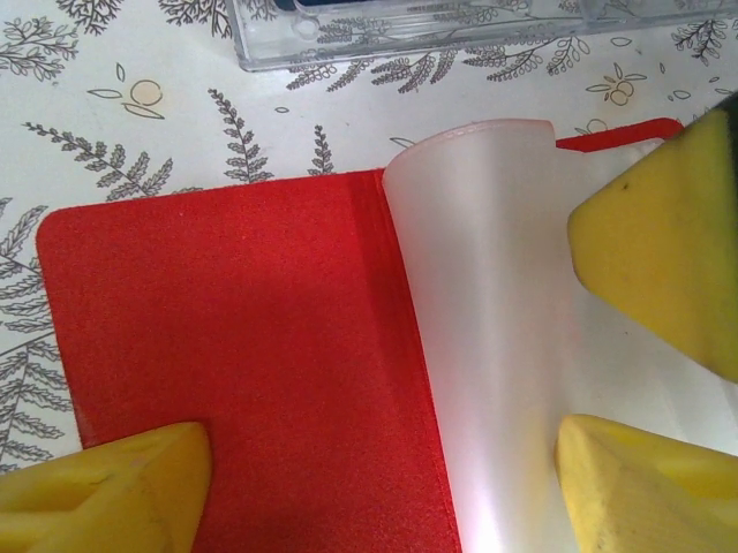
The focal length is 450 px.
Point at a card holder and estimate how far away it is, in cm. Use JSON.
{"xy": [231, 346], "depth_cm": 10.0}
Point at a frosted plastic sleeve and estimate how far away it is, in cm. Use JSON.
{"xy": [484, 288], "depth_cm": 9.8}
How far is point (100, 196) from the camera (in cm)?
10.5
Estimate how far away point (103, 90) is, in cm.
11.0
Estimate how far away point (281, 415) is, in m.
0.10
